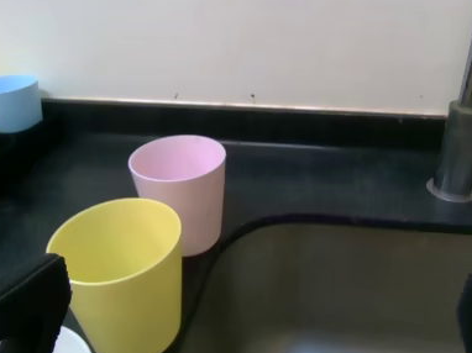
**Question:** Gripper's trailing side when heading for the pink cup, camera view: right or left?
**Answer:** right

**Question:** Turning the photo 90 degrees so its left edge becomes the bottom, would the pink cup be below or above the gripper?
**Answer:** below

